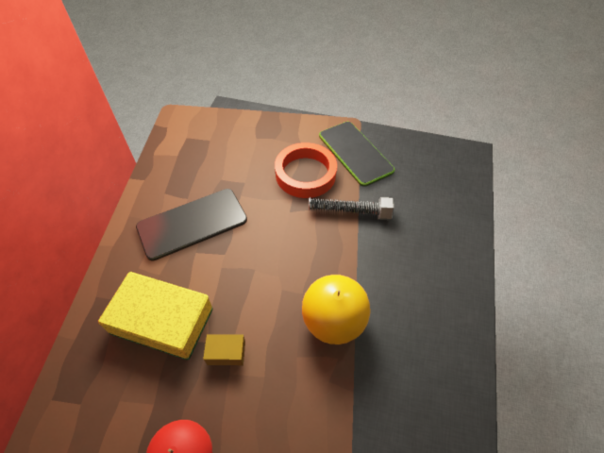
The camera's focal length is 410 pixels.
**Question:** When you look at this picture and think about how far things are from the camera, which would you say is nearer, the bolt at pixel (374, 209) or the block at pixel (225, 349)?
**Answer:** the block

**Question:** When you look at this picture and think about how far things are from the camera, which would you say is nearer, pixel (247, 205) or pixel (167, 451)?
**Answer:** pixel (167, 451)

**Question:** When you look at this picture and think about how far things are from the camera, which would you say is nearer, pixel (307, 317) or the phone at pixel (356, 154)?
**Answer:** pixel (307, 317)

**Question:** When you look at this picture and think about how far things are from the camera, which would you say is nearer, pixel (588, 438) or pixel (234, 220)?
**Answer:** pixel (234, 220)

**Question:** When you look at this picture and think about how far things are from the camera, which would you say is nearer, pixel (585, 330) or pixel (470, 243)?
**Answer:** pixel (470, 243)

**Question:** How much is the distance from the bolt at pixel (374, 209) to the phone at pixel (356, 154)? I need it in centimetres.
**Answer:** 12.9 centimetres

